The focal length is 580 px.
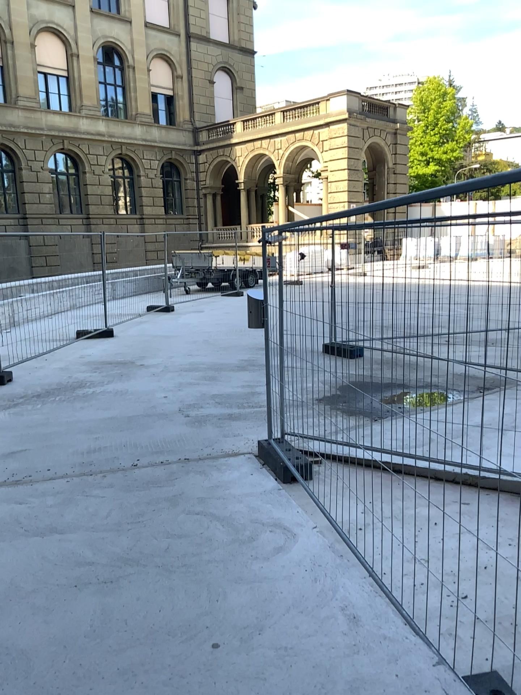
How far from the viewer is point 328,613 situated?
239cm

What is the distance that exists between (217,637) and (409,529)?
5.62ft

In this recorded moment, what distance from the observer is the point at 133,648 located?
7.23 feet

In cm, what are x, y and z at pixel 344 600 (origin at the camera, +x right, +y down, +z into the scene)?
(37, 113, 250)

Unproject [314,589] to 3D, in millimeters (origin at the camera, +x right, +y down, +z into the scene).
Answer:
(250, 1123, 2602)

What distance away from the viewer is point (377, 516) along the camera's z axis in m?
3.78

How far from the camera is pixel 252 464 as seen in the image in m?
4.72

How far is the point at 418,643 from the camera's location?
223 cm

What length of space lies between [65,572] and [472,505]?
251cm

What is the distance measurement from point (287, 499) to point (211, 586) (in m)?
1.29

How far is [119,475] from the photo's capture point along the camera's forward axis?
4457 mm

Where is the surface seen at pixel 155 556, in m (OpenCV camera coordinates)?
(-0.55, 1.13, 3.02)

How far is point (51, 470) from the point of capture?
183 inches

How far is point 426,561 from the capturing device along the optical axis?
10.5 ft

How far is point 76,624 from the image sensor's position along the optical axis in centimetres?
239
